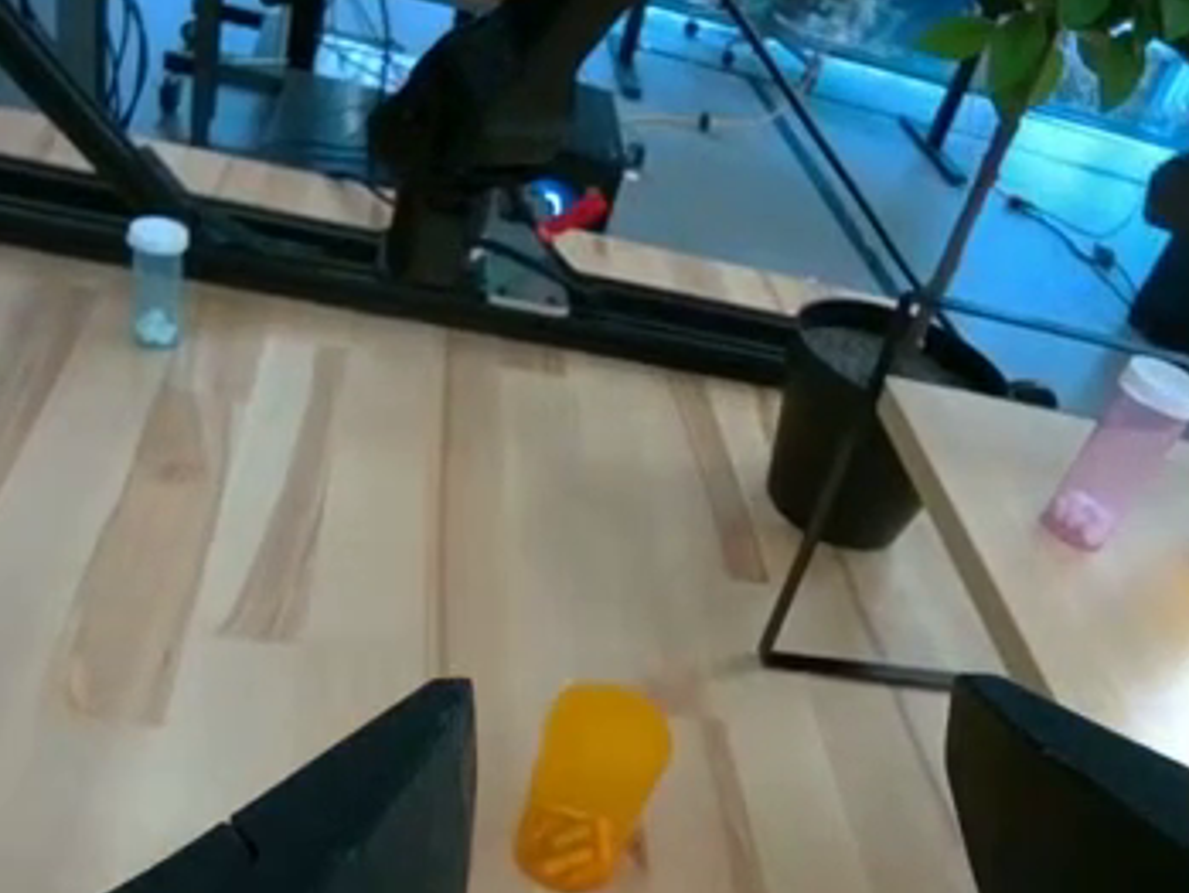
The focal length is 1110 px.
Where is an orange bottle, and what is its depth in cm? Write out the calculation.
Pixel: (608, 731)
Edge pixels: (568, 889), (621, 688)
Span in the image = sqrt((621 - 568)**2 + (889 - 688)**2) = 208 px
Real span ~ 7.3 cm
Distance from the camera = focal length * real span / span in the image = 1110 * 7.3 / 208 = 39.0 cm
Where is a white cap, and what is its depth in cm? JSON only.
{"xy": [1160, 383], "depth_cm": 34.2}
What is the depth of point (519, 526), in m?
0.54
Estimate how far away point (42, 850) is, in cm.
34.3
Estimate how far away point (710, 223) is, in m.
3.24
